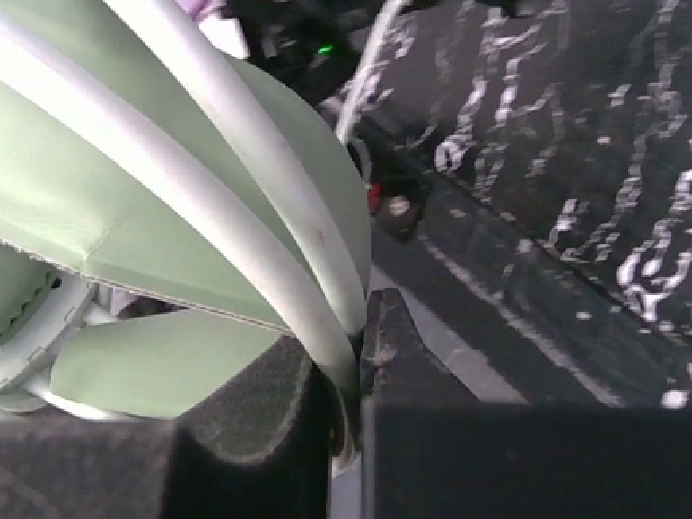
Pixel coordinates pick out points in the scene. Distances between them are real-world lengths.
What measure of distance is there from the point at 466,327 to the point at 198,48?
54.4 cm

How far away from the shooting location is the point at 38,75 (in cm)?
9.6

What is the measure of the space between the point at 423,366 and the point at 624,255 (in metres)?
0.448

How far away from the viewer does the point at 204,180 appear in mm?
103

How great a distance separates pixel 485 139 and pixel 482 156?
0.015 meters

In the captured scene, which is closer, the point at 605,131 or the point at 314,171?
the point at 314,171

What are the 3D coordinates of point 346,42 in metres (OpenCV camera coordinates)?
(0.001, -0.140, 0.439)

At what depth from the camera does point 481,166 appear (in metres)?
0.596

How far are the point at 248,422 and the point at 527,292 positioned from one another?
519mm

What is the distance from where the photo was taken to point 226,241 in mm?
104

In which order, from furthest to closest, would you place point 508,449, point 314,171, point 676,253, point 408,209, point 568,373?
point 408,209
point 568,373
point 676,253
point 314,171
point 508,449

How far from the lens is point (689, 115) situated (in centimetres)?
44.9

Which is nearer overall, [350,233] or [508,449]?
[508,449]

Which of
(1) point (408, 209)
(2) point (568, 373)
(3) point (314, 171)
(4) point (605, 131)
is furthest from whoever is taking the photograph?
(1) point (408, 209)

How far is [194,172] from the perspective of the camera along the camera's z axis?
10.2 cm

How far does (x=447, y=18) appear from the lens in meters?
0.607

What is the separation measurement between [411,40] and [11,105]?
580 millimetres

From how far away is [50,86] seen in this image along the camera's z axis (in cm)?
9.7

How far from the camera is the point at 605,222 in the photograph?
0.507 meters

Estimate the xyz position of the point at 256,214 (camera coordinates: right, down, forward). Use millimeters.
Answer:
(-14, -7, 111)

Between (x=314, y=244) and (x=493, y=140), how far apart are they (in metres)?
0.495

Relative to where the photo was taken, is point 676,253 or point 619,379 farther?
point 619,379

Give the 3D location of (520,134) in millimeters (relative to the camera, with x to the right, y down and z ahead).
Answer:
(145, -103, 559)
